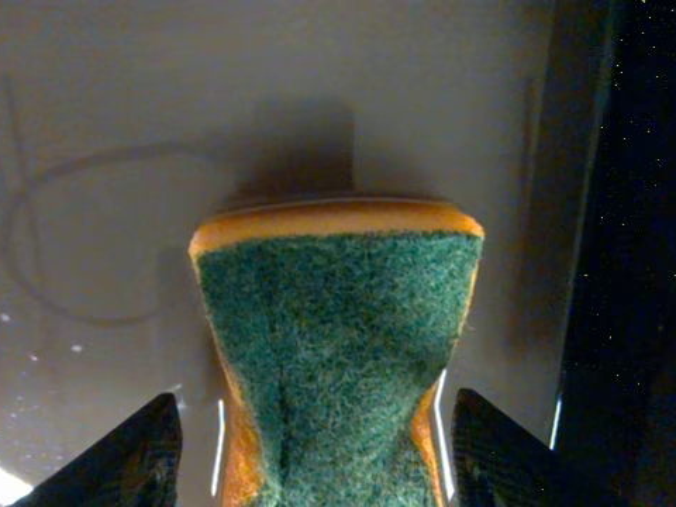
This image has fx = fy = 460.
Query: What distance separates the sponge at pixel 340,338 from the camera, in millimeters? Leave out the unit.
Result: 87
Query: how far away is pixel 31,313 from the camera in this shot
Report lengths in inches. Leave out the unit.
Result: 4.1
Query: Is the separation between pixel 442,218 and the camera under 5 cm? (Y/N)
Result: N.
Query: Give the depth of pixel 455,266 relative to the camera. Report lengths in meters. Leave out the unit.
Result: 0.087
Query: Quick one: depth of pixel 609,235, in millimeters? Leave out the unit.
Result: 102
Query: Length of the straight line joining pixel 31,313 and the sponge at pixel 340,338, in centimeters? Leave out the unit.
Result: 7.5
